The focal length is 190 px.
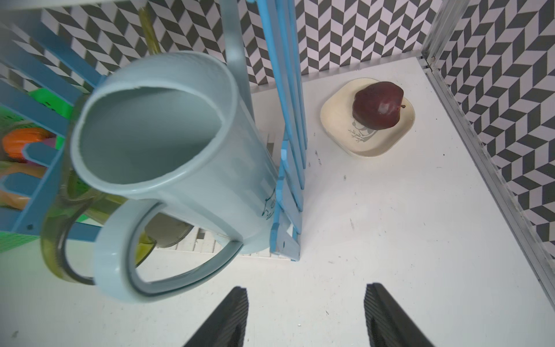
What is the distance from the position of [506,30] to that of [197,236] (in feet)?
1.914

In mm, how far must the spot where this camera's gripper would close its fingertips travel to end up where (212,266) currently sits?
74

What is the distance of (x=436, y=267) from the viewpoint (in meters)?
0.283

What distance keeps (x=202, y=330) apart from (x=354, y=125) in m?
0.390

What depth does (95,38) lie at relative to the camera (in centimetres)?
33.8

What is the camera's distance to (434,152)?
13.96 inches

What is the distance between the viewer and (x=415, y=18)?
387 millimetres

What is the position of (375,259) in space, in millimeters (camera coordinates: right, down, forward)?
(138, 114, 293)

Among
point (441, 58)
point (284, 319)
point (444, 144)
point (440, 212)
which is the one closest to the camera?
point (284, 319)

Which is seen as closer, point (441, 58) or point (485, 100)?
point (485, 100)

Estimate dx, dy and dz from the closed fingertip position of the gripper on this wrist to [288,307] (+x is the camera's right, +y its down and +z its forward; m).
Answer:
(0.001, 0.122, 0.184)

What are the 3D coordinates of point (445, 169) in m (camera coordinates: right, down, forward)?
(0.283, -0.014, 0.341)

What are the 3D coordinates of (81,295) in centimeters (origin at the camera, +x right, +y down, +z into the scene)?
(-32.3, 17.3, 30.8)

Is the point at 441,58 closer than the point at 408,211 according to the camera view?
No

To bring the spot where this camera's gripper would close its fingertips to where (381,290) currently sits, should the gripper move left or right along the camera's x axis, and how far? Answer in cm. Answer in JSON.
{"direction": "right", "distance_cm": 3.6}

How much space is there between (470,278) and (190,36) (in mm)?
582

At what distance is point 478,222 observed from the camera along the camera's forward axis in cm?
30.4

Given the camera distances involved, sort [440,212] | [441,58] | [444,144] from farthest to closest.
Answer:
1. [441,58]
2. [444,144]
3. [440,212]

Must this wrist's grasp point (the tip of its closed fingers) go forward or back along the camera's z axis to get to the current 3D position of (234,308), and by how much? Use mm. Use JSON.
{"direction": "back", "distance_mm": 20}

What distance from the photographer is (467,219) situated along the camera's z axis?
30.7 centimetres

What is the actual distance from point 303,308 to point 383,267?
12.9cm

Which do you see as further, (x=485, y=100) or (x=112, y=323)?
(x=485, y=100)

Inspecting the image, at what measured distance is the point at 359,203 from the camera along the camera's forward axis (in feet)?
1.074

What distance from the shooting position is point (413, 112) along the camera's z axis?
0.365m

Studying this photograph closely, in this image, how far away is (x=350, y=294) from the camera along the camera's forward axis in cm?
27.8

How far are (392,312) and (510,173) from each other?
0.427 meters

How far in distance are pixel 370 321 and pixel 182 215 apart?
112mm
